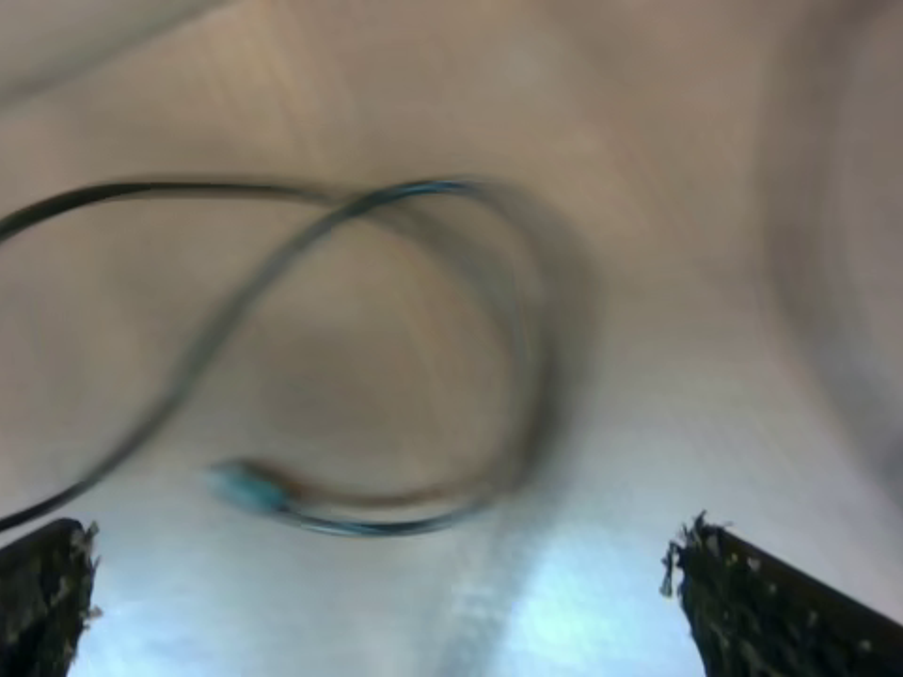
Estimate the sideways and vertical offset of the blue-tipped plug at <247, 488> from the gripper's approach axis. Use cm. 5.8 centimeters to the left / 9.0 centimeters down.
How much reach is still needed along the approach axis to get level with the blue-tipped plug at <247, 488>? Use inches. ~4.9 inches.
